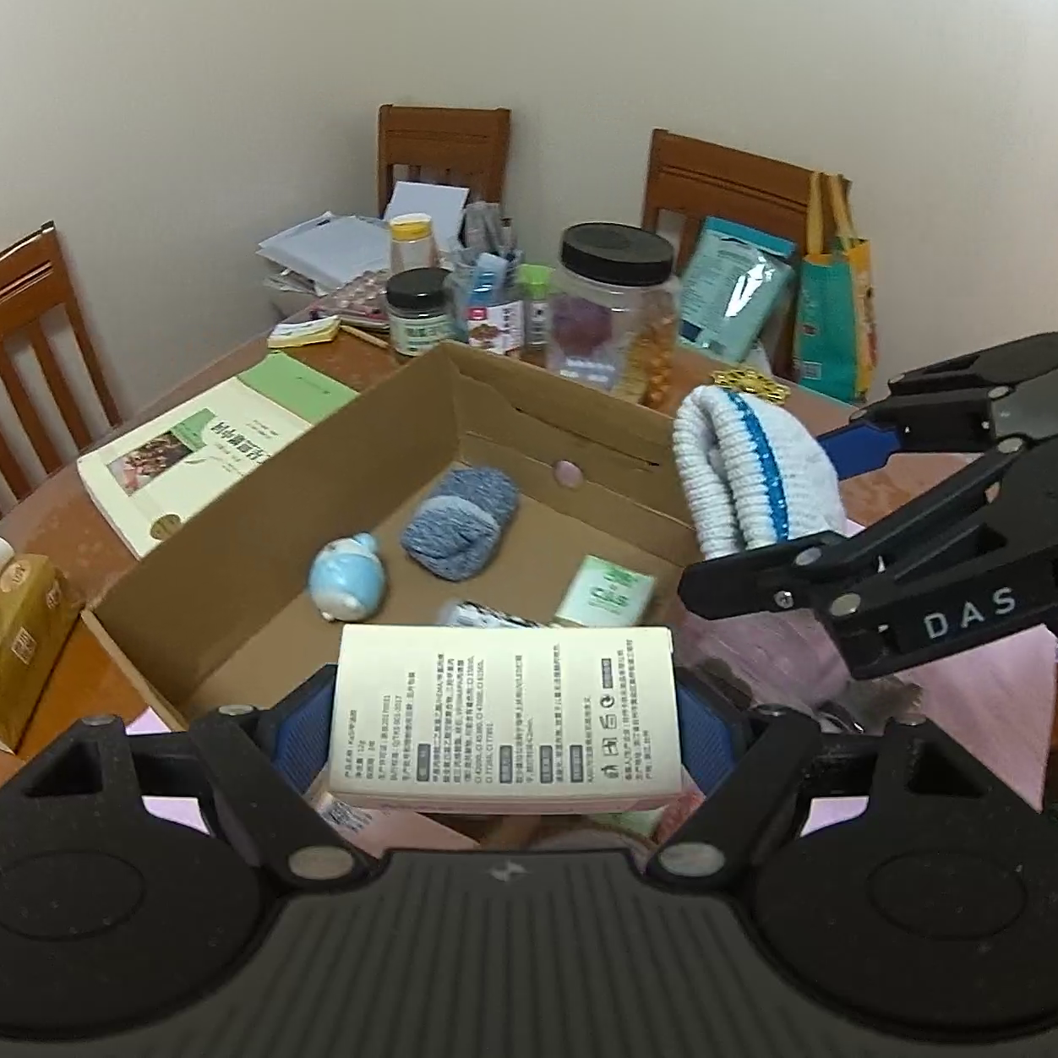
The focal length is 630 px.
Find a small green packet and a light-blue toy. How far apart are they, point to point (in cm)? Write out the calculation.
Small green packet: pixel (608, 590), depth ~ 36.7 cm
Light-blue toy: pixel (346, 586), depth ~ 35.0 cm
Difference across the image ~ 15.1 cm
Depth difference = 36.7 - 35.0 = 1.7 cm
Total distance = sqrt(difference across the image**2 + depth difference**2) = sqrt(15.1**2 + 1.7**2) = 15.2 cm
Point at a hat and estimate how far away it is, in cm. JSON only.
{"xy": [751, 484], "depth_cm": 16.6}
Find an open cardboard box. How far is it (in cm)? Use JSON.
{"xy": [244, 535], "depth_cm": 33.0}
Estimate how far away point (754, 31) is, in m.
0.762
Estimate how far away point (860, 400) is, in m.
0.915
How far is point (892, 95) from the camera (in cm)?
69.9
